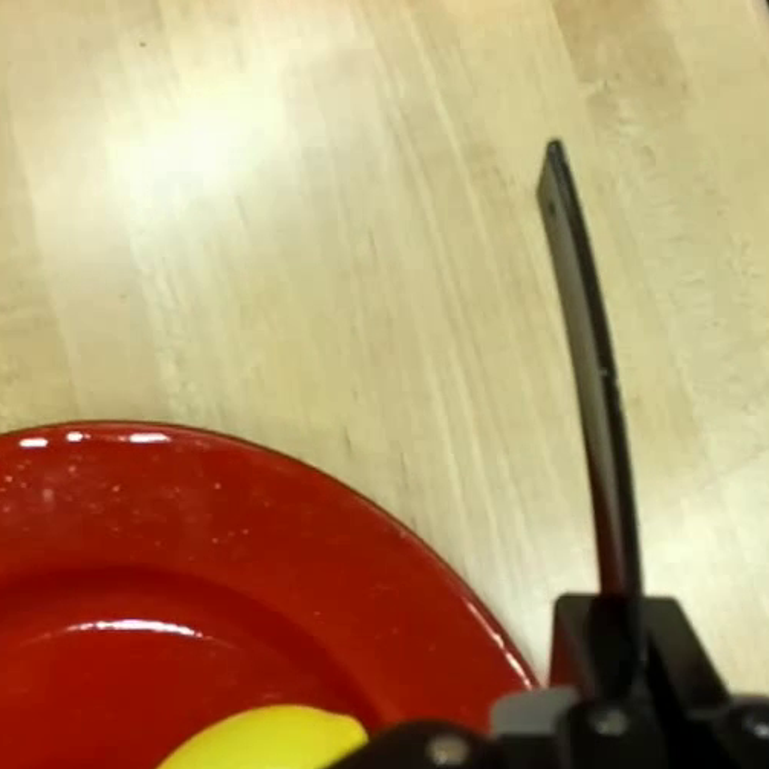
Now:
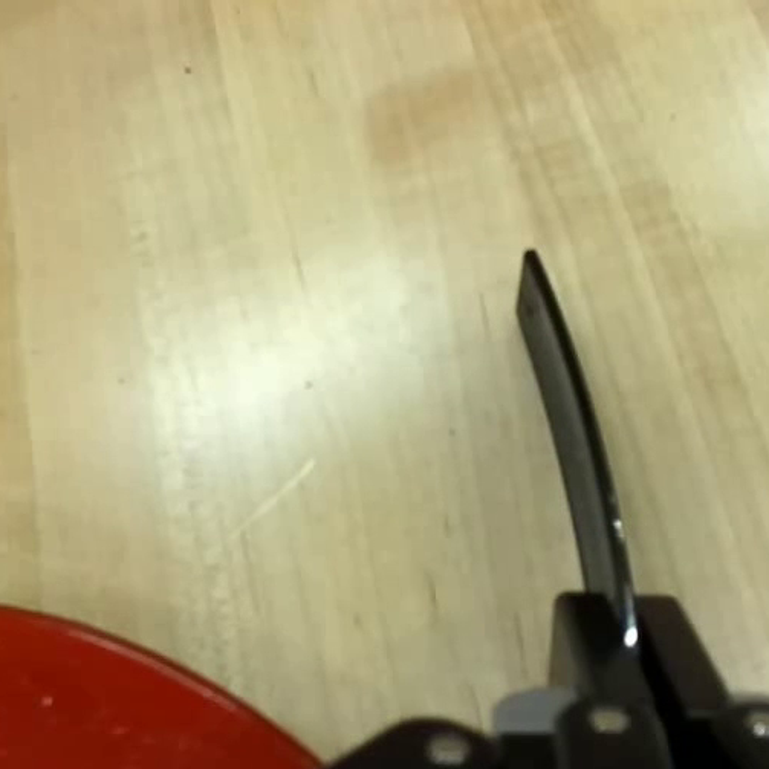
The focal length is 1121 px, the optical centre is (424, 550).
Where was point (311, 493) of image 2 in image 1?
[263, 373]
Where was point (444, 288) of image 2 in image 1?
[343, 224]
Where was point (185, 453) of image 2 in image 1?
[175, 348]
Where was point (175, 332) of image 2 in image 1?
[156, 258]
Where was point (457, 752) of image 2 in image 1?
on the gripper
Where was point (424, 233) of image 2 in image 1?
[327, 181]
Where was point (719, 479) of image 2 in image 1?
[525, 357]
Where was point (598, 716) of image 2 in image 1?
on the gripper
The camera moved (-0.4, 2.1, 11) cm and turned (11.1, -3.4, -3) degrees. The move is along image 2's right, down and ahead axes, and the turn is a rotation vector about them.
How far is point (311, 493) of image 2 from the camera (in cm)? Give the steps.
Same point in image 1: (263, 373)
Lens distortion: small
With the camera's turn undone = (263, 373) rotated by (-11.1, 3.4, 3) degrees = (336, 586)
Disparity in y = 586 - 493 = 93 px
Pixels from centre = 586 - 550 = 36 px
Depth = (focal length × move down - pixels from centre × move ahead) / disparity = (1121 × 2.1 - 36 × 11) / 93 = (2354.1 - 396) / 93 = 1958.1 / 93 = 21.1 cm
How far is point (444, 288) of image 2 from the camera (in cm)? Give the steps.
Same point in image 1: (343, 224)
Lens distortion: small
With the camera's turn undone = (343, 224) rotated by (-11.1, 3.4, 3) degrees = (422, 448)
Disparity in y = 448 - 288 = 160 px
Pixels from centre = 448 - 550 = -102 px
Depth = (focal length × move down - pixels from centre × move ahead) / disparity = (1121 × 2.1 - (-102) × 11) / 160 = (2354.1 - (-1122)) / 160 = 3476.1 / 160 = 21.7 cm
